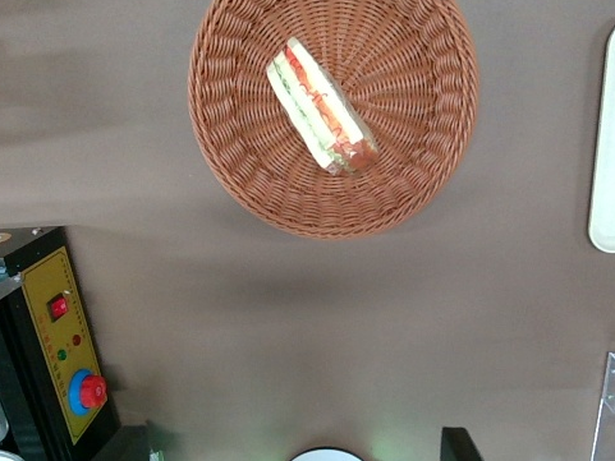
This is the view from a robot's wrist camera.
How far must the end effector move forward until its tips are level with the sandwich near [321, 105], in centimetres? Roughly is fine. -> Around 33 centimetres.
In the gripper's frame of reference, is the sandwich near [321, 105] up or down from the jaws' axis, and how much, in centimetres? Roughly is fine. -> Up 16 centimetres.
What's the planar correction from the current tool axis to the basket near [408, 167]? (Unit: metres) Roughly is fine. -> Right 0.10 metres, up 0.11 metres.
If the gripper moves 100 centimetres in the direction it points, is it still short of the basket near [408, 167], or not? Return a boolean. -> False
